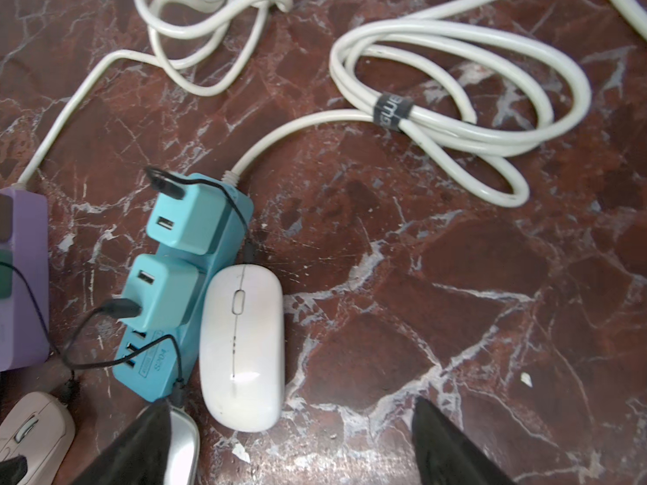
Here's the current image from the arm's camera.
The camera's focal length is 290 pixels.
What would you say the width of the white mouse near <243, 347> is, in cm? Use a full sentence. Edge to edge, the white mouse near <243, 347> spans 5.9 cm.
Estimate how far the white mouse near <243, 347> lies from the teal charger near <161, 289> in the physical scene. (in cm) Use a full sentence. The distance of the teal charger near <161, 289> from the white mouse near <243, 347> is about 6.4 cm.
